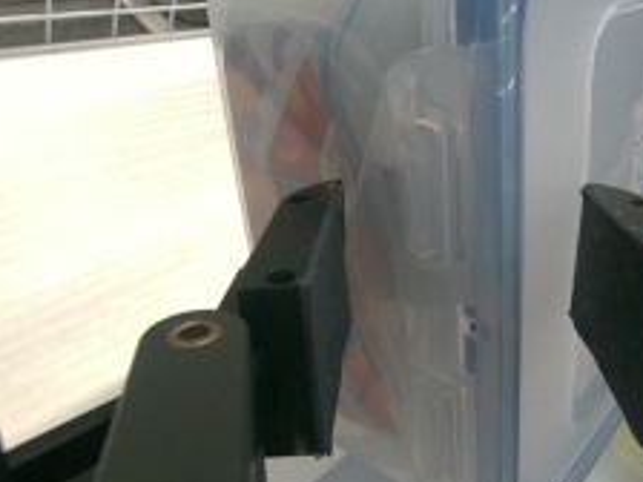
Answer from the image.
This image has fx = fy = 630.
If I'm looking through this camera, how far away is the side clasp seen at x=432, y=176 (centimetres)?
10.3 centimeters
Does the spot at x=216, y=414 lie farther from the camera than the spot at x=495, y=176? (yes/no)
No
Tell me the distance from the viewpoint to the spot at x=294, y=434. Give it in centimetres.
8.8 centimeters
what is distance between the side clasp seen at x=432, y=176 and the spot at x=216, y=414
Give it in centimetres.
5.6 centimeters
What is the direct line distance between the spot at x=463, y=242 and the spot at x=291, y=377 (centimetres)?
3.8 centimeters
